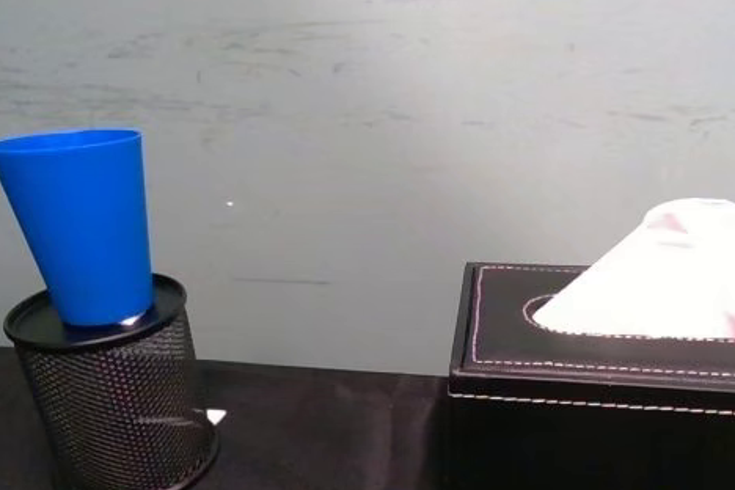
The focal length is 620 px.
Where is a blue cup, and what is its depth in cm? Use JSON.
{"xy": [80, 225], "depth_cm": 26.2}
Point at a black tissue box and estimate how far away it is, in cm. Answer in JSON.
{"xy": [668, 431], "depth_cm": 24.0}
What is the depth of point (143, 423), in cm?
29.7
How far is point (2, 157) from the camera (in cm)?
24.7
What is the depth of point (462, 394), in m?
0.248
